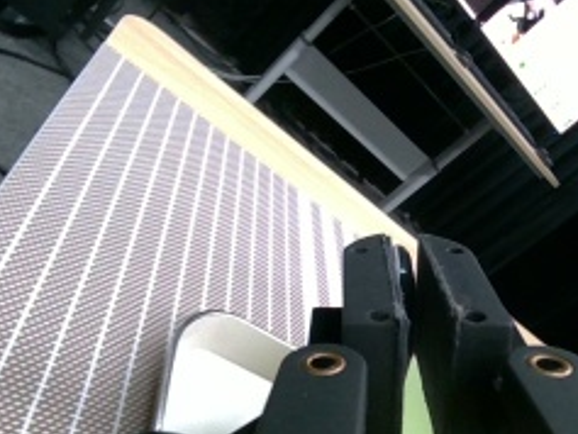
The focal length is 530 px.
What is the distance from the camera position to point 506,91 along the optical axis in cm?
205.9

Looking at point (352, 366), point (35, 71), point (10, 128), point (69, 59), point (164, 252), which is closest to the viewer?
point (352, 366)

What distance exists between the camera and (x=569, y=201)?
253.3 cm

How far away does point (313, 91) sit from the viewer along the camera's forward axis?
203.7 cm

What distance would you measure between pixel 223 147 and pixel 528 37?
1876 millimetres

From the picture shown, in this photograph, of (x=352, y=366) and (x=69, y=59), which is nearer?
(x=352, y=366)

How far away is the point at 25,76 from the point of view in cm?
143.1

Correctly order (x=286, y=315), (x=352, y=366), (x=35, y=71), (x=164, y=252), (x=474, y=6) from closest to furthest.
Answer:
(x=352, y=366)
(x=164, y=252)
(x=286, y=315)
(x=35, y=71)
(x=474, y=6)

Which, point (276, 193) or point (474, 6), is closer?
point (276, 193)

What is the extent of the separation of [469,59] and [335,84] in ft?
1.655

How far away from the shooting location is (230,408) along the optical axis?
21.3 cm

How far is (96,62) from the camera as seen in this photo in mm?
312

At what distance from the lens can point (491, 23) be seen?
1.857 m

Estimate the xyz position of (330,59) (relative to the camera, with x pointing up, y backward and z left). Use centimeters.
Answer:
(62.9, -215.5, -17.2)

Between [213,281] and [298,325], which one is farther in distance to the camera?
[298,325]

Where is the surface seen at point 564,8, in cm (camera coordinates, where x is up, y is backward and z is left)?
(74.4, -180.8, -98.0)

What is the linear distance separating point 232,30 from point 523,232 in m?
1.722

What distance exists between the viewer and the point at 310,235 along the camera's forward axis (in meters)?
0.358

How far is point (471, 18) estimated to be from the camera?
185.4 centimetres

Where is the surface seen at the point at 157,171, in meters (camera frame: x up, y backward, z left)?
(0.023, -0.285, 0.067)

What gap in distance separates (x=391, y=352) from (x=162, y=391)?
4.81 inches

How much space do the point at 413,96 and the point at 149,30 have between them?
1.935 meters

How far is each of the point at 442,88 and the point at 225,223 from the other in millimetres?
2033
